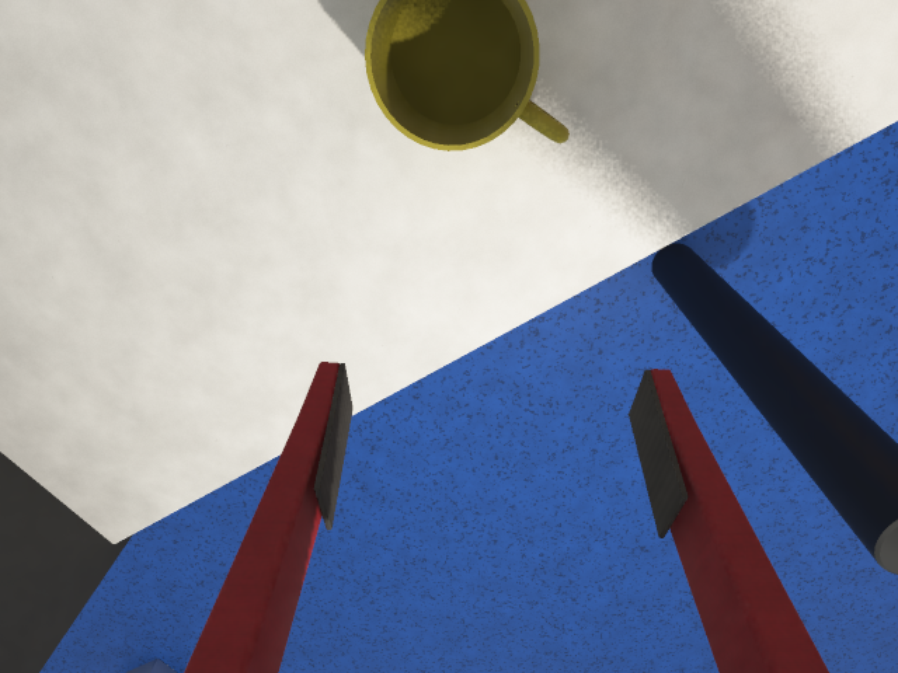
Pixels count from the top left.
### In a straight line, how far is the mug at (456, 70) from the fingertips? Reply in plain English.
Approximately 0.295 m.

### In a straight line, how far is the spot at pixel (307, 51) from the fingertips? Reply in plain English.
Approximately 0.321 m.

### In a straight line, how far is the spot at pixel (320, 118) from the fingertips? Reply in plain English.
Approximately 0.313 m.

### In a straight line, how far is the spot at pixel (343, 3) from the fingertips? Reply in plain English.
Approximately 0.321 m.

